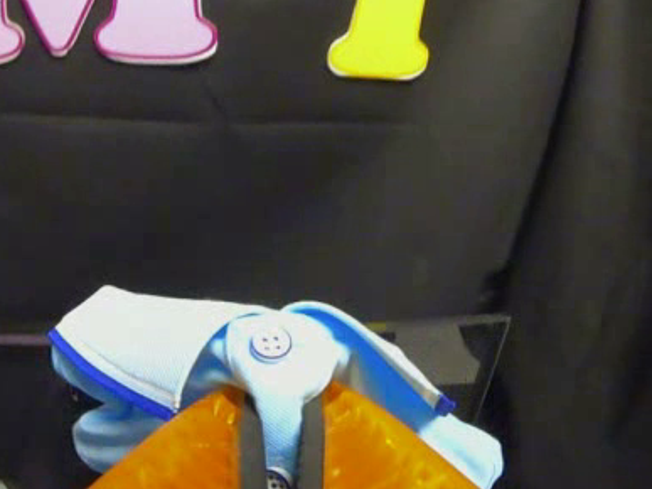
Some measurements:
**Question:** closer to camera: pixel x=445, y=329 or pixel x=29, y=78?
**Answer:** pixel x=445, y=329

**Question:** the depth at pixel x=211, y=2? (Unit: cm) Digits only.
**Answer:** 63

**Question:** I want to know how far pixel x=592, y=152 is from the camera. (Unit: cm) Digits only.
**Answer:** 85

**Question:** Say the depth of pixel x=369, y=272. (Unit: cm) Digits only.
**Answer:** 95

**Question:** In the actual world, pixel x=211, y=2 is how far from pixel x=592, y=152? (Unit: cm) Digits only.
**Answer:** 66

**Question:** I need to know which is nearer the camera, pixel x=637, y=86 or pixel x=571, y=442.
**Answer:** pixel x=637, y=86

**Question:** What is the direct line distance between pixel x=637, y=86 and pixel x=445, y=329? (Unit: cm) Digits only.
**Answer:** 65

